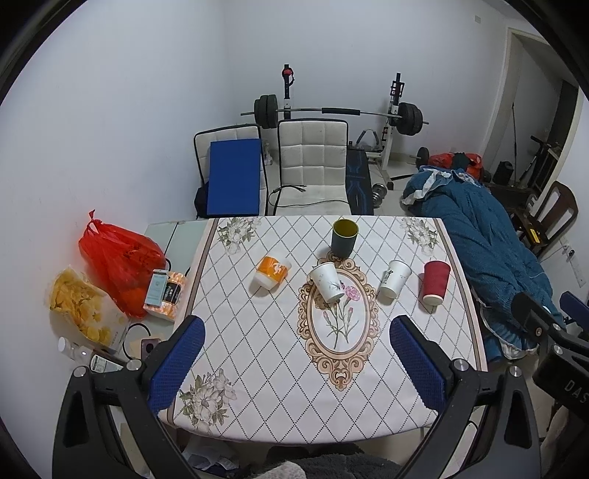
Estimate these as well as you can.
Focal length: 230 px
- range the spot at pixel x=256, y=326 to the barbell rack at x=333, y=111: 74.0 inches
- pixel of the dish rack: not in the image
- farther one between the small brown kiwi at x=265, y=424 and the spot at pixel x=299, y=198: can't see any small brown kiwi
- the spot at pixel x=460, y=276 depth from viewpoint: 24.0 inches
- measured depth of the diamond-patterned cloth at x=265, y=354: 20.0 inches
